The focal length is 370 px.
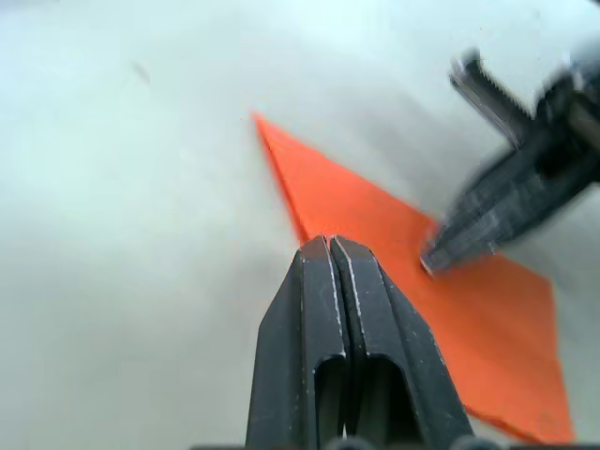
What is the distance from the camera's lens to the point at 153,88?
0.160 metres

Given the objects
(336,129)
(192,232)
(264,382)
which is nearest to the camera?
(264,382)

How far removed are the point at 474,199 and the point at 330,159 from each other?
6.2 cm

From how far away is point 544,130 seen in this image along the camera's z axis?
0.457ft

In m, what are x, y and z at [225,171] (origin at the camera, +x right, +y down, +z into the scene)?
(-0.030, -0.021, 0.146)

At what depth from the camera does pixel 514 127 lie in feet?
0.480

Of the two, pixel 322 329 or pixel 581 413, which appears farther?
pixel 581 413

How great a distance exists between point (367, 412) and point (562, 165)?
0.423 feet

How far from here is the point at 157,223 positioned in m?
0.126

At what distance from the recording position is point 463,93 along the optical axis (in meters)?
0.163

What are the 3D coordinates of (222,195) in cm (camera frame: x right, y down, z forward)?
(-2.9, -1.1, 13.9)

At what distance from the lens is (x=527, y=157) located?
140 millimetres

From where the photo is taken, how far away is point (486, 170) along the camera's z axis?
0.482 ft

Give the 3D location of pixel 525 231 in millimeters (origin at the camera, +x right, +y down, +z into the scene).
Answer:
(84, 3, 137)

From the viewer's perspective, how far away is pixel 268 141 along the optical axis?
16.0 centimetres

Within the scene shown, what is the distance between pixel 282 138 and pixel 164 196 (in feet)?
0.192

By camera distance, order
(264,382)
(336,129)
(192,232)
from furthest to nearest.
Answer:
(336,129), (192,232), (264,382)

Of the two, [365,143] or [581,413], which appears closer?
[581,413]

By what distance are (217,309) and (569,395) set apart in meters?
0.137

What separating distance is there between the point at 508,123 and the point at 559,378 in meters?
0.102

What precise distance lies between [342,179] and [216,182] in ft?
0.179

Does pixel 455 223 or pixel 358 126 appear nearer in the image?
pixel 455 223

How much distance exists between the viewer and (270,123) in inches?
6.58
